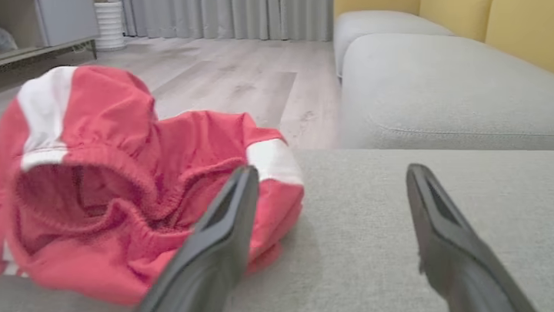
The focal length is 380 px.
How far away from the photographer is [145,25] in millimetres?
3736

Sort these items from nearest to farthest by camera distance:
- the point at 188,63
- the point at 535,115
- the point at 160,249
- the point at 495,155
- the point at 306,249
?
the point at 160,249 → the point at 306,249 → the point at 495,155 → the point at 535,115 → the point at 188,63

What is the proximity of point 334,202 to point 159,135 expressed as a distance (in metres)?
0.154

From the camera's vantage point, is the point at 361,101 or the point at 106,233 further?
the point at 361,101

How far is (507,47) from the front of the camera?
1.298 meters

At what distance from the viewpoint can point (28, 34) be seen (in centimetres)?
234.7

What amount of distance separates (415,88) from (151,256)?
648mm

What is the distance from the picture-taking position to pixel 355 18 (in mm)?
2203

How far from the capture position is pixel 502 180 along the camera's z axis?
0.350 meters

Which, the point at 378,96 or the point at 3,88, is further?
the point at 3,88

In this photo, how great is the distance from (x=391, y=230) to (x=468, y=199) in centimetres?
9.2

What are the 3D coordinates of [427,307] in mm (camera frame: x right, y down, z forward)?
(92, 93, 221)

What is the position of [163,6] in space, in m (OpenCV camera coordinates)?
(-1.051, -1.404, 3.655)

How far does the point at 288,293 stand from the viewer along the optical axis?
0.800 ft

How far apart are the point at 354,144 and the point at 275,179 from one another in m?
0.495

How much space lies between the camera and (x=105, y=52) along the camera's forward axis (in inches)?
122.09

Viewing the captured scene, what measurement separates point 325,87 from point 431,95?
1406mm

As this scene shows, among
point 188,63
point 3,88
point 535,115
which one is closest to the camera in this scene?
point 535,115

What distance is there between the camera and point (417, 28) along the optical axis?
1716 mm

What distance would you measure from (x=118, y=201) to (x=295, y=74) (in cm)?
218.4

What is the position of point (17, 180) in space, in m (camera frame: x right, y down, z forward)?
(-0.143, 0.014, 0.227)

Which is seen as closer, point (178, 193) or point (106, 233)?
point (106, 233)

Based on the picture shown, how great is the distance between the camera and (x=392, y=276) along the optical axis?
0.245m
